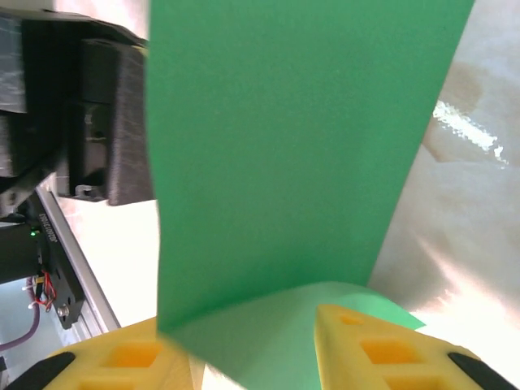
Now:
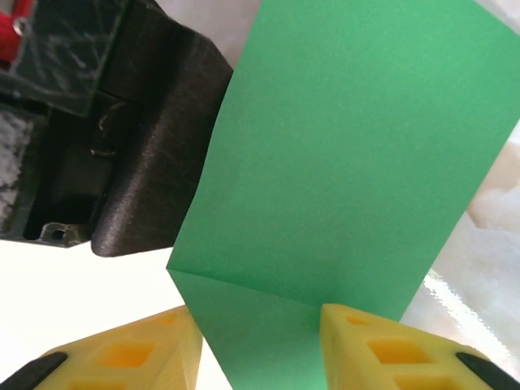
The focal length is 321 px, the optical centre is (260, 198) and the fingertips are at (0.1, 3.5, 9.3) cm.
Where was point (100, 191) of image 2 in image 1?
[104, 164]
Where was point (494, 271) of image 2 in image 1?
[461, 208]
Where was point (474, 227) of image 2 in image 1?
[434, 162]
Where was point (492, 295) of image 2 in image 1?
[464, 233]
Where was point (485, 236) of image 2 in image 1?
[447, 169]
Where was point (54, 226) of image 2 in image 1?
[82, 187]
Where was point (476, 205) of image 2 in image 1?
[433, 139]
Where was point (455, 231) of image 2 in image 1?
[415, 169]
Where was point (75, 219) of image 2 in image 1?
[96, 183]
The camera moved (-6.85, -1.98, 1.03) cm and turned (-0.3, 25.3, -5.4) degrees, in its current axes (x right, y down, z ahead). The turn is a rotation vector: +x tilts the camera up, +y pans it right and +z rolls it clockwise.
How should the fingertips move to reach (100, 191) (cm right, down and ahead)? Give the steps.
Same point in image 1: (104, 164)
Lens distortion: small
With the camera's turn undone = (104, 164) rotated by (0.3, -25.3, 5.4) degrees = (-133, 118)
Shift in x = -133 - 100 = -233 px
Pixels from centre = -133 - 260 = -393 px
Depth = (focal length * move right - pixels from centre * move ahead) / shift = (321 * (-6.85) - (-393) * 1.03) / (-233) = (-2198.85 - (-404.79)) / (-233) = -1794.06 / (-233) = 7.7 cm
Right of the camera = (x - centre x) * depth / focal length = (100 - 260) * 7.7 / 321 = -3.8 cm
Down from the camera = (y - centre y) * depth / focal length = (191 - 198) * 7.7 / 321 = -0.2 cm
Offset = (right, down, depth) - fingertips = (-3.8, -0.2, 7.7) - (0.1, 3.5, 9.3) = (-3.9, -3.7, -1.6) cm
Between the fingers? no
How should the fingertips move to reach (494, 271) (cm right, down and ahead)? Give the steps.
Same point in image 1: (461, 208)
Lens distortion: small
With the camera's turn undone = (461, 208) rotated by (0.3, -25.3, 5.4) degrees = (297, 215)
Shift in x = 297 - 494 = -197 px
Pixels from centre = 297 - 260 = 37 px
Depth = (focal length * move right - pixels from centre * move ahead) / shift = (321 * (-6.85) - 37 * 1.03) / (-197) = (-2198.85 - 38.11) / (-197) = -2236.96 / (-197) = 11.4 cm
Right of the camera = (x - centre x) * depth / focal length = (494 - 260) * 11.4 / 321 = 8.3 cm
Down from the camera = (y - centre y) * depth / focal length = (271 - 198) * 11.4 / 321 = 2.6 cm
Offset = (right, down, depth) - fingertips = (8.3, 2.6, 11.4) - (0.1, 3.5, 9.3) = (8.2, -0.9, 2.1) cm
Between the fingers? no
